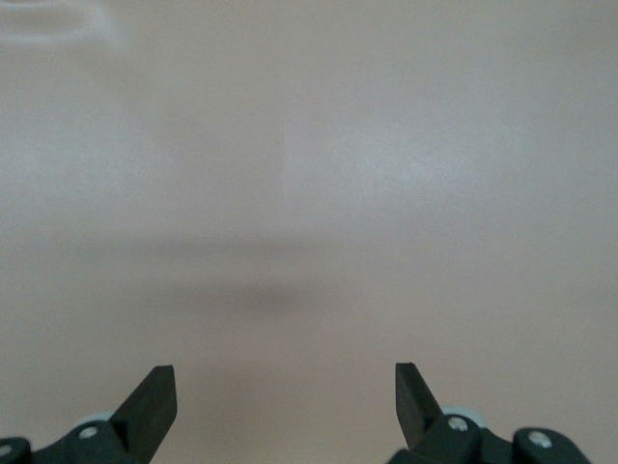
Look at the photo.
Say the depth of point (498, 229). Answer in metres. 0.598 metres or so.
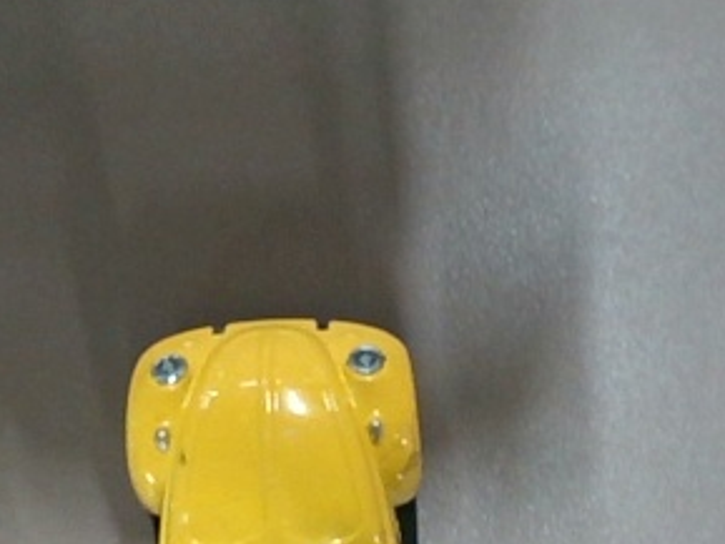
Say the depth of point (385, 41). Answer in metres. 0.158 metres or so.
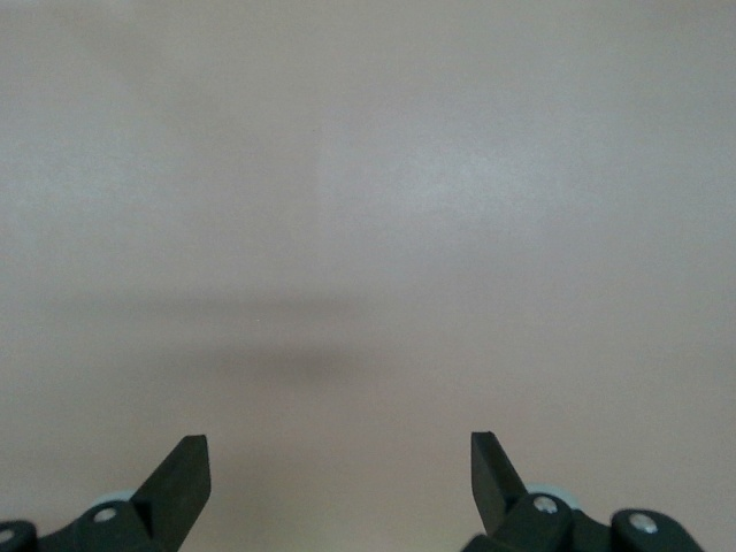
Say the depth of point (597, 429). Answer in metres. 0.635 metres or so.
